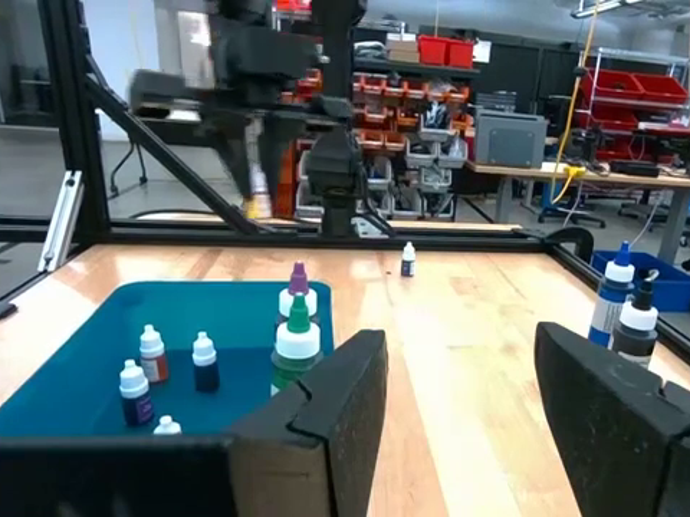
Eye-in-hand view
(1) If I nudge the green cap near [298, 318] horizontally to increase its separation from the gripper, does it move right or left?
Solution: left
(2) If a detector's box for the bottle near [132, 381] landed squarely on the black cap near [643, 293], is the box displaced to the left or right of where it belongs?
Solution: right
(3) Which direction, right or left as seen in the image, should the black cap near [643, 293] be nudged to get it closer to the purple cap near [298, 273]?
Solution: left
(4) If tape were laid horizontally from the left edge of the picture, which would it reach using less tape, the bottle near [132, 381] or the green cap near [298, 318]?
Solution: the bottle
